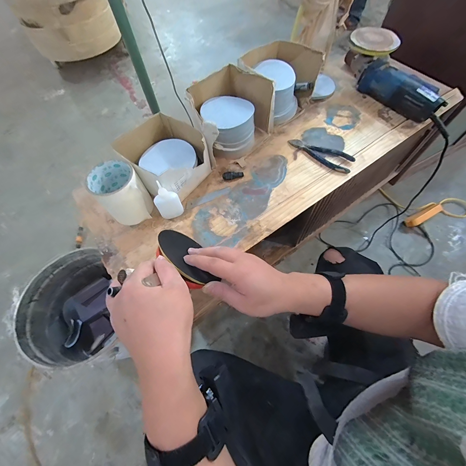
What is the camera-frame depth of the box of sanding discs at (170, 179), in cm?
47.9
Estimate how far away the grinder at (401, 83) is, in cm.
60.0
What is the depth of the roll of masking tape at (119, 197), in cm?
43.9
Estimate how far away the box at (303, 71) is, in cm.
57.0
